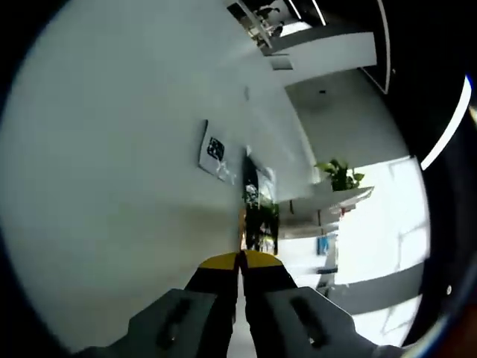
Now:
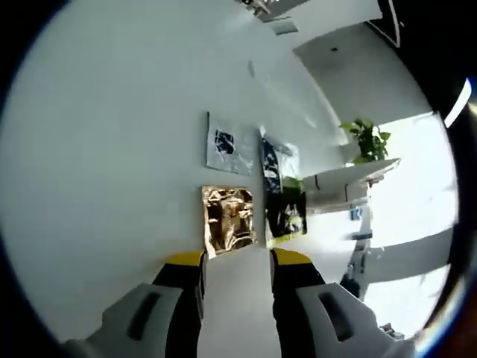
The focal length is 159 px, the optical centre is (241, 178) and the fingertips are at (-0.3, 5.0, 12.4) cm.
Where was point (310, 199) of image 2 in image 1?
[283, 222]
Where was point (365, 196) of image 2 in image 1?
[337, 222]
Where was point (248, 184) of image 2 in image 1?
[231, 193]
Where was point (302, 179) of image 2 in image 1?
[277, 203]
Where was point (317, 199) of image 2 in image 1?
[289, 223]
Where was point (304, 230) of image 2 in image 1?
[275, 251]
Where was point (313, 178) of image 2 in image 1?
[288, 203]
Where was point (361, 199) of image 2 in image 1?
[333, 224]
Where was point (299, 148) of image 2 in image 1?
[277, 177]
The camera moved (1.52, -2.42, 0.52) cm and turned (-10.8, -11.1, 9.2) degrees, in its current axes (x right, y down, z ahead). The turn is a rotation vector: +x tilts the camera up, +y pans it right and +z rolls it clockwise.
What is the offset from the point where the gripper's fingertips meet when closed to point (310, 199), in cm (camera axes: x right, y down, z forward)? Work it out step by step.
In image 1: (283, 222)
Lens distortion: small
With the camera's turn undone = (283, 222) rotated by (10.8, 11.1, -9.2) degrees = (321, 183)
Parallax in y = 183 - 199 = -16 px
Pixels from centre = 183 - 178 = 5 px
Depth = (focal length · move down - pixels from centre · move ahead) / parallax = (159 · (-2.42) - 5 · 0.52) / (-16) = (-384.78 - 2.6) / (-16) = -387.38 / (-16) = 24.2 cm
Right of the camera ≈ 11.4 cm
Down from the camera ≈ 3.4 cm
From the fingertips = (right, down, depth) - fingertips = (11.4, 3.4, 24.2) - (-0.3, 5.0, 12.4) = (11.7, -1.6, 11.8) cm
Is that point where the fingertips would close? no
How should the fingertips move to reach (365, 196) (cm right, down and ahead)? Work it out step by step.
In image 1: (337, 222)
Lens distortion: too large to triangulate
Depth by eye ≈ 18.6 cm
Right of the camera ≈ 19.0 cm
Down from the camera ≈ 2.7 cm
From the fingertips = (right, down, depth) - fingertips = (19.0, 2.7, 18.6) - (-0.3, 5.0, 12.4) = (19.3, -2.3, 6.2) cm
Is that point where the fingertips would close? no
